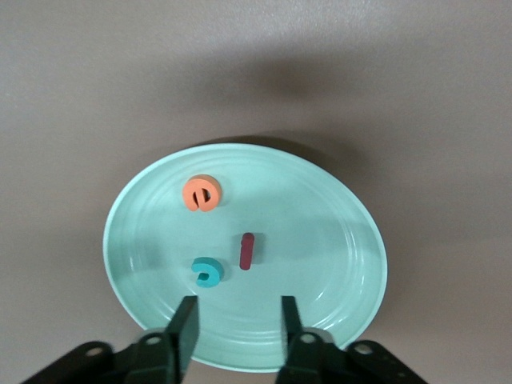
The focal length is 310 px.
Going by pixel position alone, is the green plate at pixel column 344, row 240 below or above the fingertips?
above
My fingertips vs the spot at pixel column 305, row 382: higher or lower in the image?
higher
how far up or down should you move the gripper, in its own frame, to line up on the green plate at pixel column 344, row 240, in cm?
2.7 up
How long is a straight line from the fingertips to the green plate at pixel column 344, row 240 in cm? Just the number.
8.9
